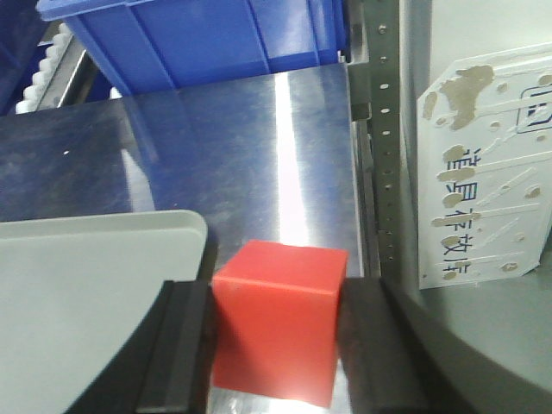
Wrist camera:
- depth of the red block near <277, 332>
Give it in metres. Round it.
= 0.11
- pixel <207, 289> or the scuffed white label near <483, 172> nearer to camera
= pixel <207, 289>
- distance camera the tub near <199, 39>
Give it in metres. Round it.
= 0.50
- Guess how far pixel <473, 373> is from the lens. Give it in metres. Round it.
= 0.07
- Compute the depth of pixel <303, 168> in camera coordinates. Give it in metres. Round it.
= 0.40
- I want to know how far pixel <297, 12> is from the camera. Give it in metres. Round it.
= 0.48
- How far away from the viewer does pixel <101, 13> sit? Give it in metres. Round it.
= 0.48
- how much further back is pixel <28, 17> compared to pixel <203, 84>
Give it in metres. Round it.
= 0.18
